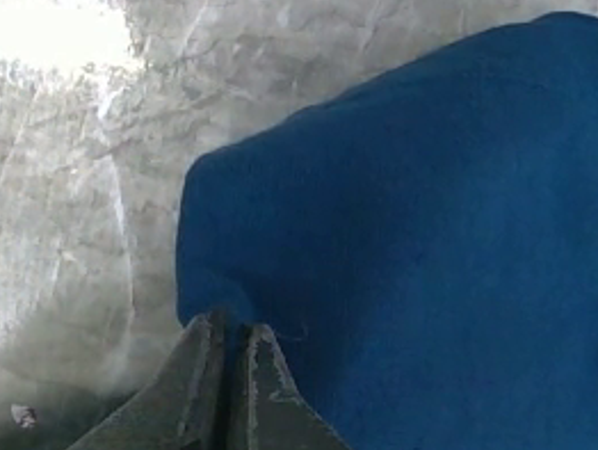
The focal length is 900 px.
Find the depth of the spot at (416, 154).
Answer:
22 cm
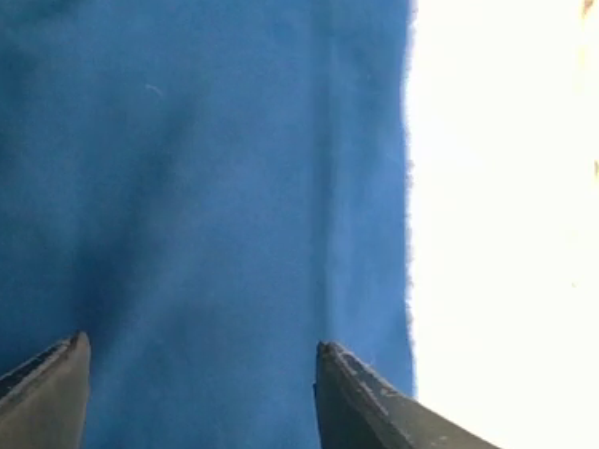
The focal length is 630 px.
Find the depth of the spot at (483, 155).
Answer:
34 cm
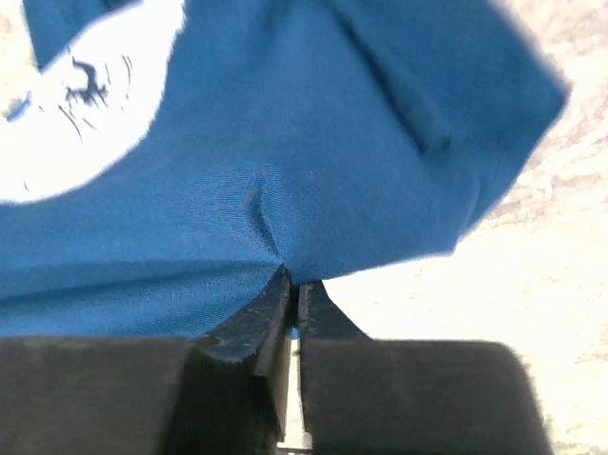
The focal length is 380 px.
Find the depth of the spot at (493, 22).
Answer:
22 cm
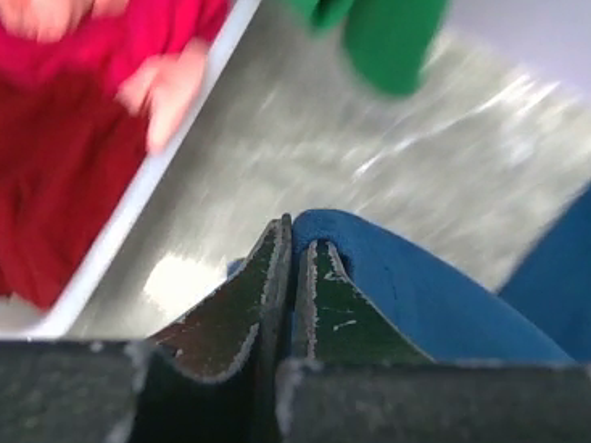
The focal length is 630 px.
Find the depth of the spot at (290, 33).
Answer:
52 cm
